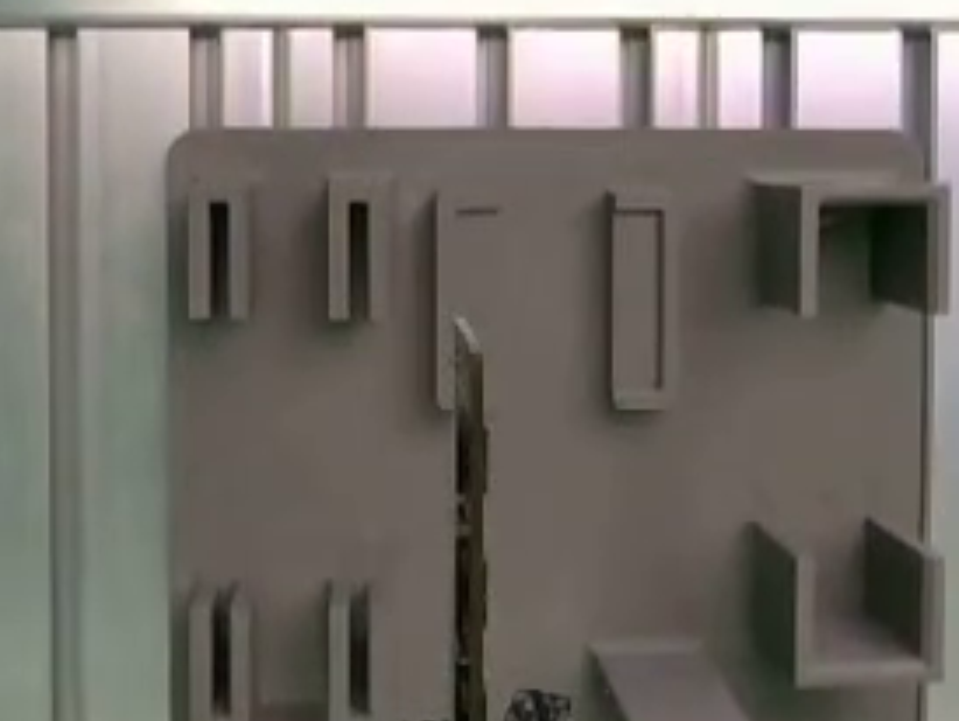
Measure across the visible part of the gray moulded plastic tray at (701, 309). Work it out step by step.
Actual size ≈ 20.5 cm
Edges: (173, 523), (918, 523)
Size in pixels = 918 − 173 = 745 px
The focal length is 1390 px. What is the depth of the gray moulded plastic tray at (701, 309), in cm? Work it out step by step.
Depth = focal length × actual size ÷ size in pixels = 1390 × 20.5 ÷ 745 = 38.2 cm
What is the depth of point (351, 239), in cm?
36.4
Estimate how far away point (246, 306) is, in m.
0.354
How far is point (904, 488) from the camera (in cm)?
38.2
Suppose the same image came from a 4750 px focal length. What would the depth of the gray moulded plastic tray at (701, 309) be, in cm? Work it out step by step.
Depth = focal length × actual size ÷ size in pixels = 4750 × 20.5 ÷ 745 = 130.7 cm
